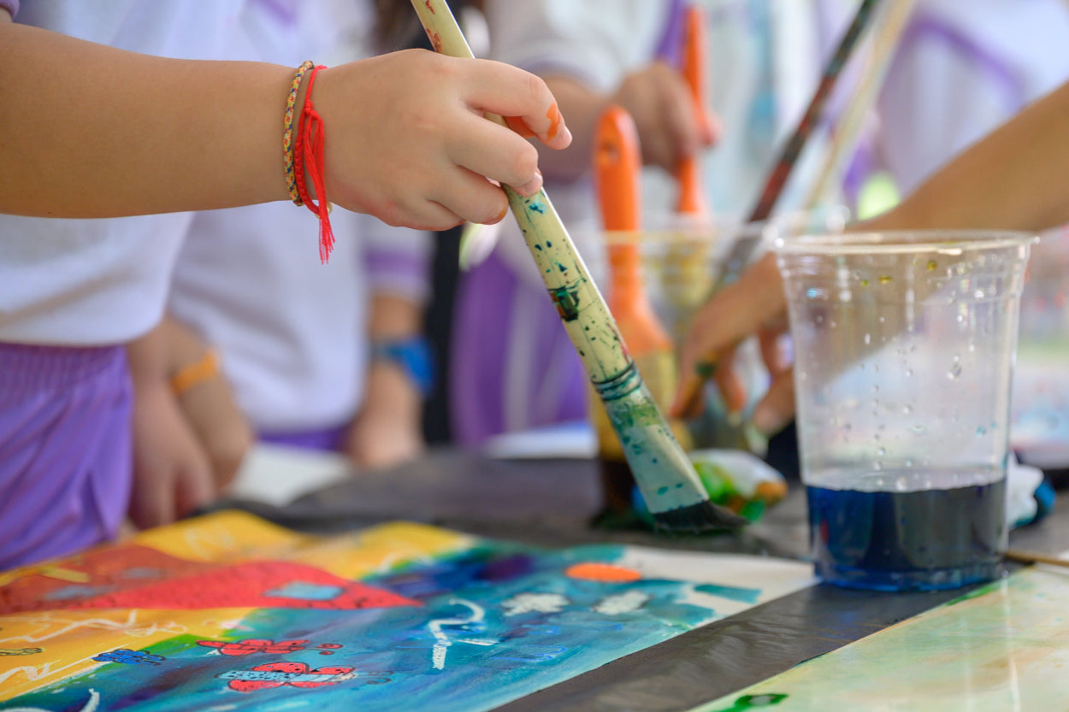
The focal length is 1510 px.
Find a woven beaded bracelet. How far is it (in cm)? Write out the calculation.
Location: (290, 132)
Edge pixels: (290, 199), (302, 63)
Size in pixels = √((302 - 290)² + (199 - 63)²) = 137 px
Real size ≈ 4.2 cm
Distance from the camera = focal length · real size / size in pixels = 1510 · 4.2 / 137 = 46.3 cm
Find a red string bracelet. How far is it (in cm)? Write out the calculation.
Location: (315, 165)
Edge pixels: (312, 68), (325, 263)
Size in pixels = √((325 - 312)² + (263 - 68)²) = 195 px
Real size ≈ 5.9 cm
Distance from the camera = focal length · real size / size in pixels = 1510 · 5.9 / 195 = 45.7 cm
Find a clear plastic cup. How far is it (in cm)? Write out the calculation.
Location: (903, 401)
Edge pixels: (903, 234), (906, 587)
Size in pixels = √((906 - 903)² + (587 - 234)²) = 353 px
Real size ≈ 11.8 cm
Distance from the camera = focal length · real size / size in pixels = 1510 · 11.8 / 353 = 50.5 cm
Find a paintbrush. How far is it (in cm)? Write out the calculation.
Location: (625, 292)
Edge pixels: (616, 106), (628, 510)
Size in pixels = √((628 - 616)² + (510 - 106)²) = 404 px
Real size ≈ 17.3 cm
Distance from the camera = focal length · real size / size in pixels = 1510 · 17.3 / 404 = 64.7 cm
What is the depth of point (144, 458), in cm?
73.8
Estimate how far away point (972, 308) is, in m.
0.50
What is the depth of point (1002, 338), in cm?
50.6
